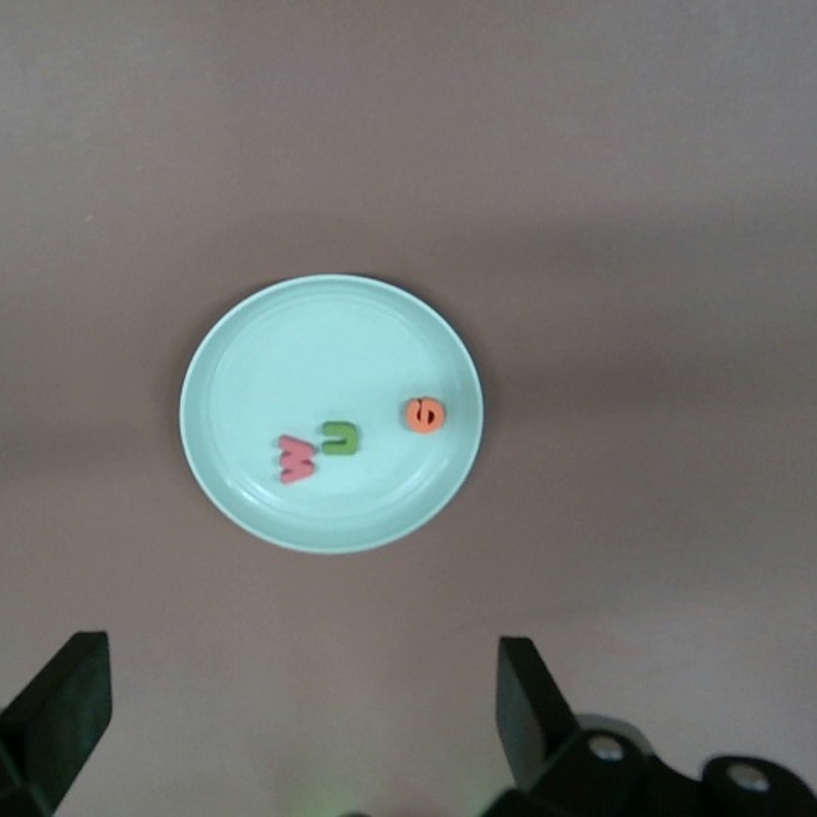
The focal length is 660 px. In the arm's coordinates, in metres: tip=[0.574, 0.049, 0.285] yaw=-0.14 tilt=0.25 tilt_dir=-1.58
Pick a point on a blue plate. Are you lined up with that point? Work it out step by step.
Blue plate: at (317, 349)
Where the gripper would land: (317, 346)
Gap right in the image: about 0.000 m
Gap up in the image: about -0.002 m
Image right, in the arm's axes = (cos(yaw), sin(yaw)) = (cos(-0.14), sin(-0.14)) = (0.990, -0.140)
Image up, in the arm's axes = (-sin(yaw), cos(yaw)) = (0.140, 0.990)
Move = gap right * image right + gap up * image up = 0.000 * (0.990, -0.140) + (-0.002) * (0.140, 0.990) = (0.000, -0.002) m
New position = tip + move = (0.574, 0.049) + (0.000, -0.002) = (0.574, 0.047) m
Distance to move = sqrt(0.000^2 + (-0.002)^2) = 0.002 m
Lined up (within 0.02 m)? 0.002 < 0.02, so yes
